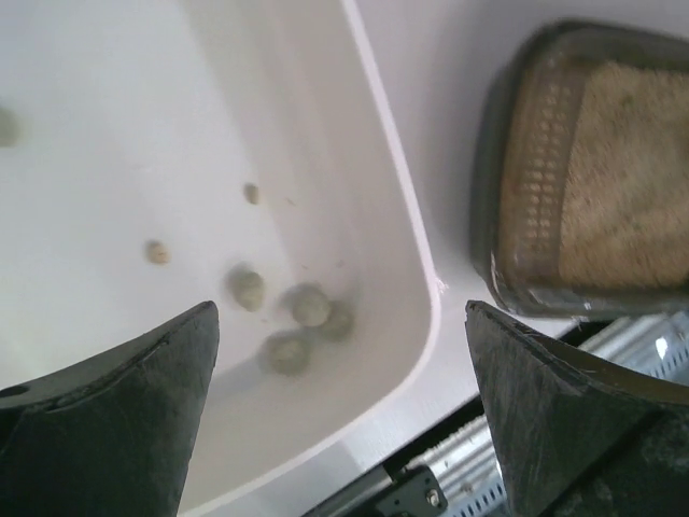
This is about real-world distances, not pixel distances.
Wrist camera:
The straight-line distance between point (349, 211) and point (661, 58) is 30.0 cm.
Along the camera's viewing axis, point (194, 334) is 12.6 cm out.
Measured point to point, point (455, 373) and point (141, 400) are 40.4 cm apart.
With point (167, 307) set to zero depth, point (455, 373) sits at 10.9 cm.
